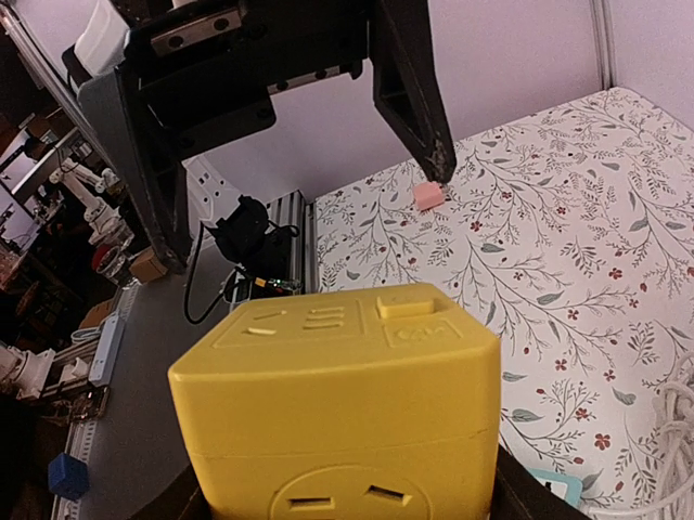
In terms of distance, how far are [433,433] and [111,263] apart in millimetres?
952

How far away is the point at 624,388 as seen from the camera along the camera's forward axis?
0.279 metres

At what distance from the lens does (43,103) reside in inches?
101.99

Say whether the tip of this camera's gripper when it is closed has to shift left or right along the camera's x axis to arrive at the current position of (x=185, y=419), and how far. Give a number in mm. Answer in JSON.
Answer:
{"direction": "left", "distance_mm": 29}

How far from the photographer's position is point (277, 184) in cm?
76.4

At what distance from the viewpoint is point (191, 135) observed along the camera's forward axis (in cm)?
15.6

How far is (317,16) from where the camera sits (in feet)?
0.406

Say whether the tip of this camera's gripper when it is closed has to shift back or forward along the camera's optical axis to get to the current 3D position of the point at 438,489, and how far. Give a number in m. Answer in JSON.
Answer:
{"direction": "back", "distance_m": 0.036}

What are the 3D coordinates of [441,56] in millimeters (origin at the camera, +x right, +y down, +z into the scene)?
(168, -364, 589)

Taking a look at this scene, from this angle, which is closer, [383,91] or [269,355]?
[269,355]

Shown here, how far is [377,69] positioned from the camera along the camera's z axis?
148 millimetres

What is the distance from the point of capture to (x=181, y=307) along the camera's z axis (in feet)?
2.214

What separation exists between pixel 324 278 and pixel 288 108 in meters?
0.326

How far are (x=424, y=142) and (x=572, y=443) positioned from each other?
1.042ft

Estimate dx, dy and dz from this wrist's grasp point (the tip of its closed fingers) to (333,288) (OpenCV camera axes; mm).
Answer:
(-24, -8, 448)

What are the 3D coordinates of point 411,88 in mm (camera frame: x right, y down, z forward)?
(21, -58, 117)

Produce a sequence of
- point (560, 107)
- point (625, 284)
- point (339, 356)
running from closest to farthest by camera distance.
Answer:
1. point (339, 356)
2. point (625, 284)
3. point (560, 107)

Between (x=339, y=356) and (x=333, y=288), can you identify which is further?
(x=333, y=288)

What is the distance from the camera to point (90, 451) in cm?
51.3

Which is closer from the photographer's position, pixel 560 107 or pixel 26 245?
pixel 560 107

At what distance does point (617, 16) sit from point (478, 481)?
2.694ft

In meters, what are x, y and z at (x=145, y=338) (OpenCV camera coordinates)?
(-0.411, 0.163, 0.662)

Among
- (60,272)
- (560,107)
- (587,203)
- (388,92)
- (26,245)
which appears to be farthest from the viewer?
(60,272)

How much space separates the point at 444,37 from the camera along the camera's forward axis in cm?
56.3

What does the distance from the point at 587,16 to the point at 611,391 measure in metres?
0.692

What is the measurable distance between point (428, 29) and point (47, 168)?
1.032 m

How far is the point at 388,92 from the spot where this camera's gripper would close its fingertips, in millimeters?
141
